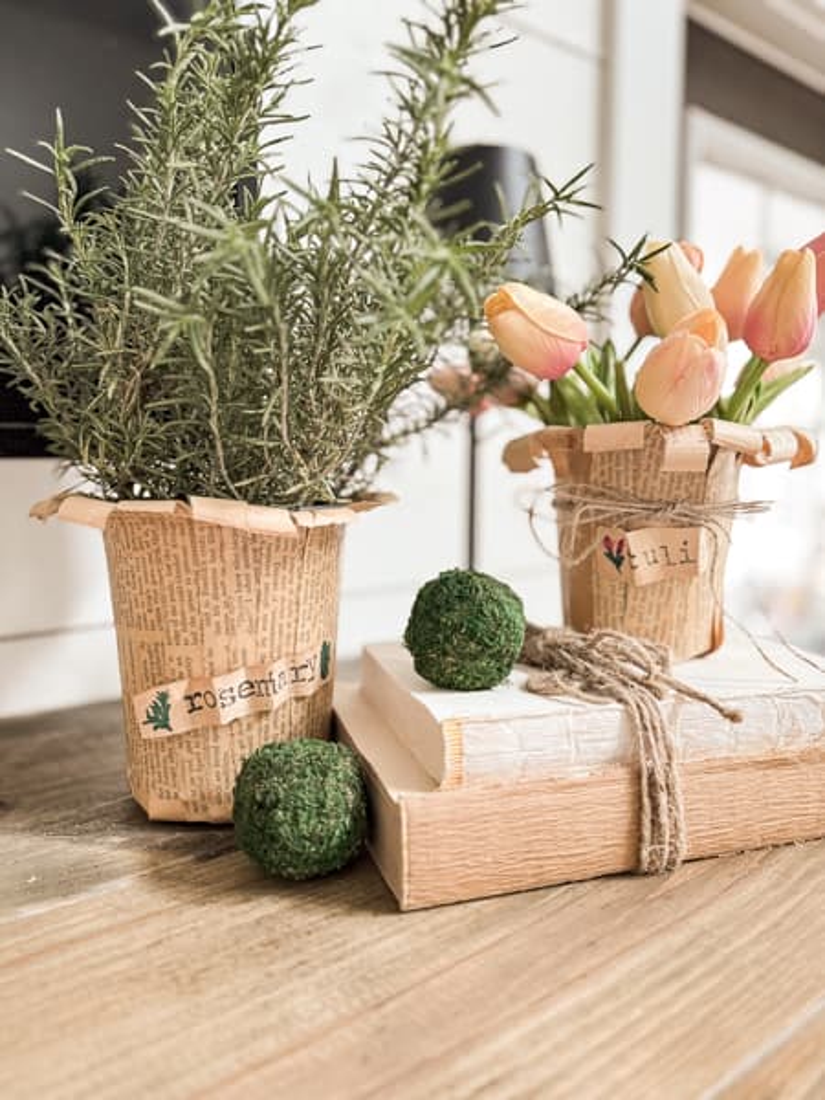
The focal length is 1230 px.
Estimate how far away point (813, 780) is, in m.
0.480
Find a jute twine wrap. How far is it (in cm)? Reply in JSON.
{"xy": [648, 723], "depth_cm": 45.4}
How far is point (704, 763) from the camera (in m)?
0.462
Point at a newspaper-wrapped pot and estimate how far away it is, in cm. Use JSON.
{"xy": [215, 635], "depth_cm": 46.1}
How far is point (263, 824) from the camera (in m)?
0.431
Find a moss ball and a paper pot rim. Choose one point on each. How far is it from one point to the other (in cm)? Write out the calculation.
Moss ball: pixel (301, 807), depth: about 43.0 cm
Paper pot rim: pixel (206, 514), depth: about 43.2 cm
Difference in the image plane: about 10.8 cm
Depth difference = 43.2 - 43.0 = 0.2 cm
Distance = sqrt(difference in the image plane^2 + depth difference^2) = sqrt(10.8^2 + 0.2^2) = 10.8 cm
